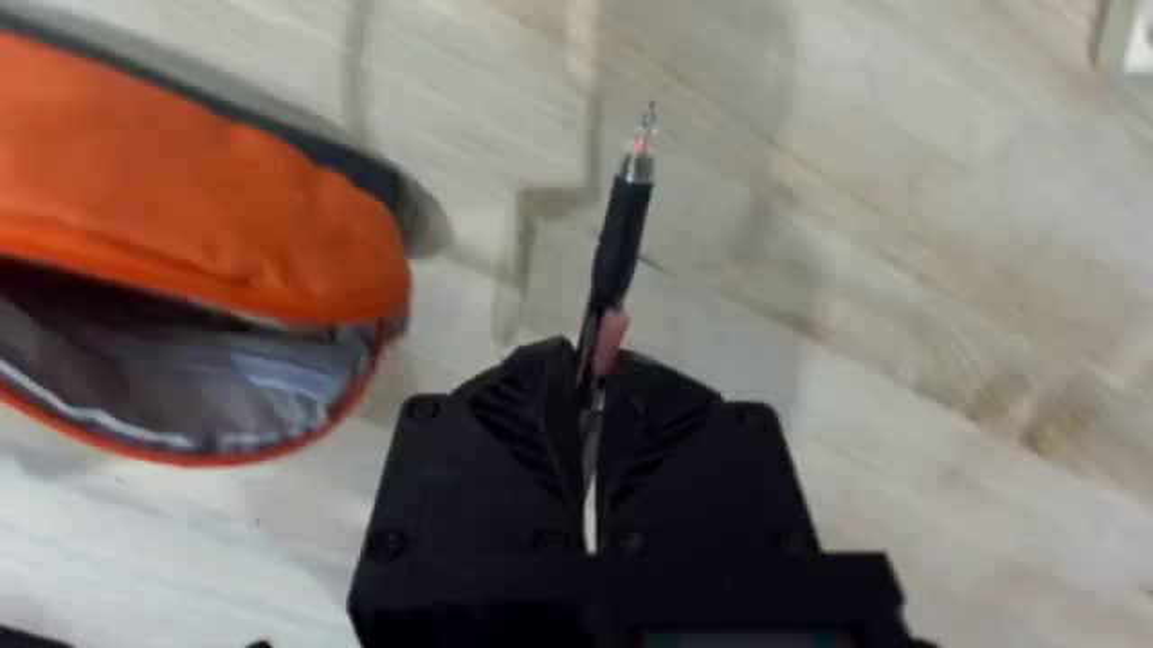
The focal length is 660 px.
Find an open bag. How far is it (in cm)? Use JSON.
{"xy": [199, 198], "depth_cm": 18.6}
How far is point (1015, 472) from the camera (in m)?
0.326
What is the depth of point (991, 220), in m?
0.263
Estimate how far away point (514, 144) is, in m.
0.250
